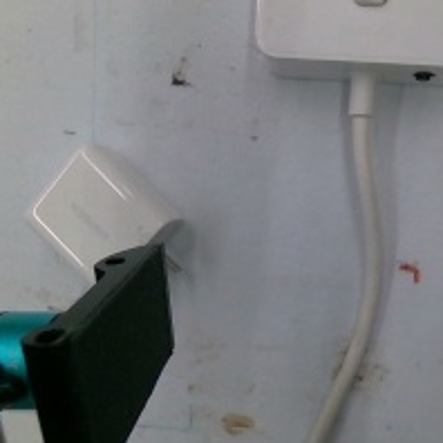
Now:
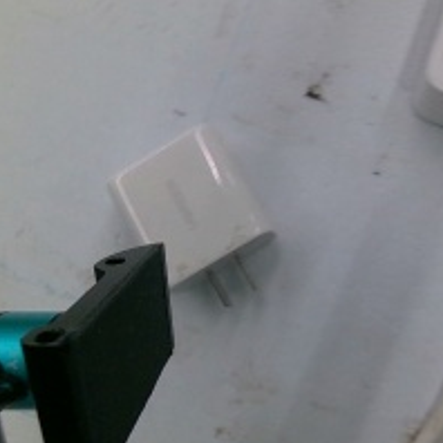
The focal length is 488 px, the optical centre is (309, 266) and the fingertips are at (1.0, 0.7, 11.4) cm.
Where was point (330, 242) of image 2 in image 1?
[232, 210]
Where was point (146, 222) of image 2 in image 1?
[67, 241]
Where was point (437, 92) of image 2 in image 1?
[275, 59]
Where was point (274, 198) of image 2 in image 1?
[173, 186]
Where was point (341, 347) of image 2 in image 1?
[267, 296]
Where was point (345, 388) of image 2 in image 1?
[280, 328]
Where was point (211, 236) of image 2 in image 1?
[122, 241]
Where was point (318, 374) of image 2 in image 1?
[255, 323]
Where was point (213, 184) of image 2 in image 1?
[113, 193]
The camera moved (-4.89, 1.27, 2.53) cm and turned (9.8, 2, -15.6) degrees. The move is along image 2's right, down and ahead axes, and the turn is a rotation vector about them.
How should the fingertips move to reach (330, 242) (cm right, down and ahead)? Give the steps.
In image 1: (232, 210)
Lens distortion: small
With the camera's turn undone = (232, 210) rotated by (-9.8, -2, 15.6) degrees = (222, 272)
Disparity in x = 222 - 330 = -108 px
Pixels from centre = 222 - 309 = -87 px
Depth = (focal length × move right - pixels from centre × move ahead) / disparity = (488 × (-4.89) - (-87) × 2.53) / (-108) = (-2386.32 - (-220.11)) / (-108) = -2166.21 / (-108) = 20.1 cm
Right of the camera = (x - centre x) × depth / focal length = (330 - 309) × 20.1 / 488 = 0.9 cm
Down from the camera = (y - centre y) × depth / focal length = (242 - 266) × 20.1 / 488 = -1.0 cm
From the fingertips = (right, down, depth) - fingertips = (0.9, -1.0, 20.1) - (1.0, 0.7, 11.4) = (-0.1, -1.7, 8.7) cm
Between the fingers? no
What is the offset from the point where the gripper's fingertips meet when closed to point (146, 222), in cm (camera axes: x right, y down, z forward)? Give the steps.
In image 1: (67, 241)
Lens distortion: small
With the camera's turn undone = (67, 241) rotated by (-9.8, -2, 15.6) degrees = (52, 256)
Disparity in x = 52 - 146 = -94 px
Pixels from centre = 52 - 309 = -257 px
Depth = (focal length × move right - pixels from centre × move ahead) / disparity = (488 × (-4.89) - (-257) × 2.53) / (-94) = (-2386.32 - (-650.21)) / (-94) = -1736.11 / (-94) = 18.5 cm
Right of the camera = (x - centre x) × depth / focal length = (146 - 309) × 18.5 / 488 = -6.2 cm
Down from the camera = (y - centre y) × depth / focal length = (222 - 266) × 18.5 / 488 = -1.7 cm
From the fingertips = (right, down, depth) - fingertips = (-6.2, -1.7, 18.5) - (1.0, 0.7, 11.4) = (-7.2, -2.4, 7.1) cm
Between the fingers? no
